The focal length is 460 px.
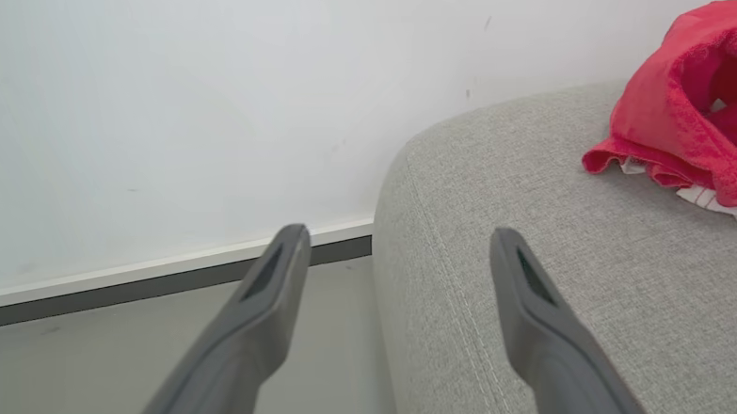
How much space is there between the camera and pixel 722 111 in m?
0.207

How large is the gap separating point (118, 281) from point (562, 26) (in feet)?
2.487

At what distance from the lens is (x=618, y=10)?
0.597 metres

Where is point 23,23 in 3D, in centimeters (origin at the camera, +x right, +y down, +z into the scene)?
(-39.1, -20.8, 53.7)

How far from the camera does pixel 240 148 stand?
0.653 meters

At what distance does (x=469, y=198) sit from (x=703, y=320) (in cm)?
15.2

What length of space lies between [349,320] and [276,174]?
24.0 cm

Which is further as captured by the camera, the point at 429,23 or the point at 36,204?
the point at 36,204

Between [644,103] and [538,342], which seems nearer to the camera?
[538,342]

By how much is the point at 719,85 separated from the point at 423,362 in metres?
0.210

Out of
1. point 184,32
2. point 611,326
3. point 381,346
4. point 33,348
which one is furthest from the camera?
point 33,348

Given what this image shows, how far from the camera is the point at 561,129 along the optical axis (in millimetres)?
324

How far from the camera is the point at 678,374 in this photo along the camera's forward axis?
0.551 feet

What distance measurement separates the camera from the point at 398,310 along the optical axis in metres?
0.310

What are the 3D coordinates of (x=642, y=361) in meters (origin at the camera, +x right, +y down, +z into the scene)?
(0.111, 0.063, 0.177)

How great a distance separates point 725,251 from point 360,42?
48.6 cm

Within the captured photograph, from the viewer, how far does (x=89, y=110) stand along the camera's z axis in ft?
1.971

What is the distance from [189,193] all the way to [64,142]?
0.537ft

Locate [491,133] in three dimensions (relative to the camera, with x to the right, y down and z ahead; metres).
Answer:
(0.095, -0.057, 0.351)

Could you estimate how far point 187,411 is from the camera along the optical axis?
0.215 ft

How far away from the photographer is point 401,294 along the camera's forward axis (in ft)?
1.021

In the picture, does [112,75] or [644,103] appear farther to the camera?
[112,75]

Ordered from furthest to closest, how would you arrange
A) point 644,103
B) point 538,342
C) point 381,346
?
point 381,346
point 644,103
point 538,342
